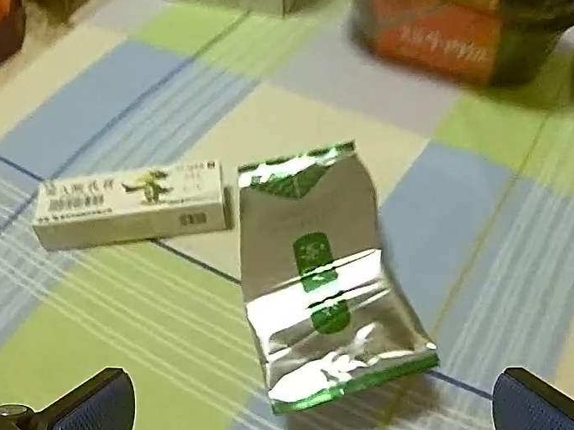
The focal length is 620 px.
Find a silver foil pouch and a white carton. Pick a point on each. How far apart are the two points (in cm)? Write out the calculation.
Silver foil pouch: at (334, 327), depth ≈ 29.3 cm
White carton: at (182, 199), depth ≈ 38.5 cm
Gap in the image plane ≈ 11.2 cm
Depth gap = 38.5 − 29.3 = 9.2 cm
Distance = √(gap in the image plane² + depth gap²) = √(11.2² + 9.2²) = 14.5 cm
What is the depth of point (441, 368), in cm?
33.8
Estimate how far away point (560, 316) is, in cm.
35.7
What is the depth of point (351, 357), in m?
0.29
